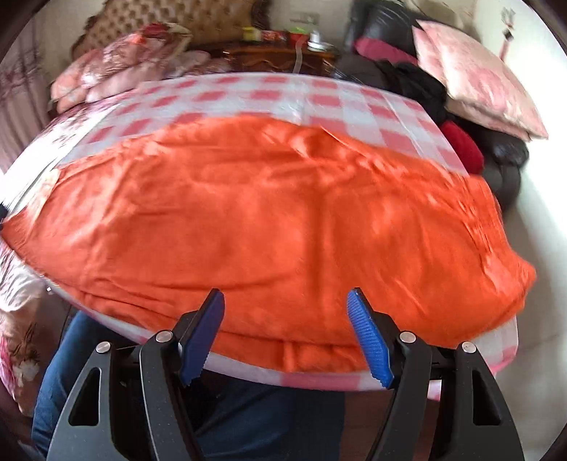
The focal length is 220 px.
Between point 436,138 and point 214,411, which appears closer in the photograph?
point 214,411

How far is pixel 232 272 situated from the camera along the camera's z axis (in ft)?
0.539

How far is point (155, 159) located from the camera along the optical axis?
0.783ft

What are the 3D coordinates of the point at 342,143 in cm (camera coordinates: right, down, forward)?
(6.4, -9.6, 22.8)

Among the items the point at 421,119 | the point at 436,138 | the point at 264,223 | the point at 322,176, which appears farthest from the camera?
the point at 421,119

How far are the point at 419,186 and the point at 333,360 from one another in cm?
19.1

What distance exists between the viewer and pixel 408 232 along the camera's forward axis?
175 millimetres

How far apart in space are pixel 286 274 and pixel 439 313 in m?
0.128

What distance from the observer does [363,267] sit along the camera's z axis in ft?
0.536

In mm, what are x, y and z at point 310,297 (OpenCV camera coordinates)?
(19, 46, 151)

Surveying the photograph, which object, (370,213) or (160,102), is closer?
(370,213)

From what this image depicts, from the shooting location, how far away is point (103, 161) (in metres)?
0.254

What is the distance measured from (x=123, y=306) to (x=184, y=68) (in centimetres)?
142.9

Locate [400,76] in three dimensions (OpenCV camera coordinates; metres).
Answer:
(0.409, -0.551, 0.573)

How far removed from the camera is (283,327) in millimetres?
139

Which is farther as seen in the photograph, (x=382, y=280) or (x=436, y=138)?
(x=436, y=138)

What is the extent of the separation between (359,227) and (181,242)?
15.1 centimetres

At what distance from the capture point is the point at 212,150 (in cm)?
24.0

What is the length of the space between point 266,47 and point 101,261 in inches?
48.47

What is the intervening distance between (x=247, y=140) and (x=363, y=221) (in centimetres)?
15.6

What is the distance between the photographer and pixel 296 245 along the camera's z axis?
0.175 meters

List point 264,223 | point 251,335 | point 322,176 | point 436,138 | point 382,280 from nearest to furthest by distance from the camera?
point 251,335 → point 382,280 → point 264,223 → point 322,176 → point 436,138

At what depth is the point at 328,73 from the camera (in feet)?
3.012
